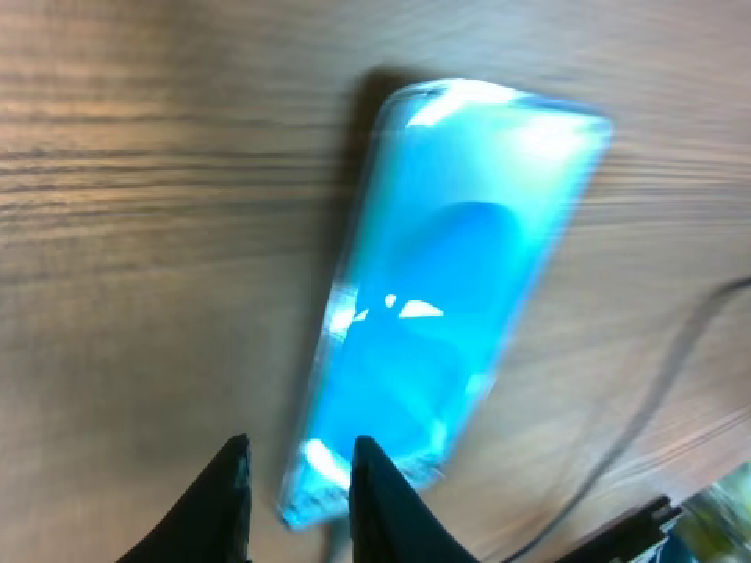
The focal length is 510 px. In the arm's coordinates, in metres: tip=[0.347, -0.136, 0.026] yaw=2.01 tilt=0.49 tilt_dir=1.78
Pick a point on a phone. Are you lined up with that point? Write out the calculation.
Phone: at (487, 149)
Spot straight below the gripper: (232, 345)
Gap right in the image ≈ 0.062 m
Gap up in the image ≈ 0.044 m
Image right, in the arm's axes = (cos(yaw), sin(yaw)) = (cos(2.01), sin(2.01)) = (-0.425, 0.905)
Image up, in the arm's axes = (-sin(yaw), cos(yaw)) = (-0.905, -0.425)
Move = gap right × image right + gap up × image up = 0.062 × (-0.425, 0.905) + 0.044 × (-0.905, -0.425) = (-0.066, 0.037) m
New position = tip + move = (0.347, -0.136) + (-0.066, 0.037) = (0.281, -0.099) m
Distance to move = √((-0.066)² + 0.037²) = 0.076 m
Lined up (within 0.02 m)? 0.076 ≥ 0.02, so no
